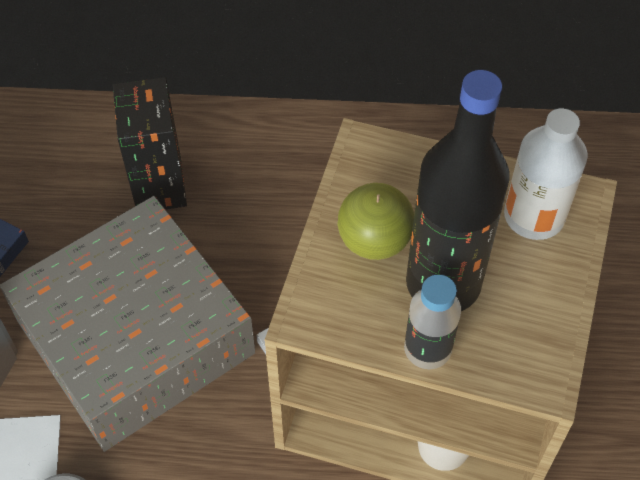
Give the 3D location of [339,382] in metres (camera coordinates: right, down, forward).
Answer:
(0.021, 0.155, 1.171)

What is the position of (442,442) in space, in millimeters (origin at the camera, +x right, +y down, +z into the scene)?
(129, 213, 1134)

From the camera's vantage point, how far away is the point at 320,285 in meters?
1.08

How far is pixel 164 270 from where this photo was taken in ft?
4.28

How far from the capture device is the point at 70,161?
4.957 feet

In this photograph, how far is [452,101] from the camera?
2612 millimetres

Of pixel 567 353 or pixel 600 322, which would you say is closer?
pixel 567 353

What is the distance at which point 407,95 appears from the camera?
2.62 metres

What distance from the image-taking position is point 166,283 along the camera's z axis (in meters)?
1.29

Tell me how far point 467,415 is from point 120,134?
54.2cm

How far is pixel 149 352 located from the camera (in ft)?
4.09

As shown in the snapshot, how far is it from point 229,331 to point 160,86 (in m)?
0.33

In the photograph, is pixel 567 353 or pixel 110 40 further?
pixel 110 40

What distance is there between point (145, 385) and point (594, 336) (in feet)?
1.85

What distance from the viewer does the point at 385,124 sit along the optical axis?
1545 millimetres

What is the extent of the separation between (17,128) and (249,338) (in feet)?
1.65

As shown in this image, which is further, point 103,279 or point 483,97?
point 103,279
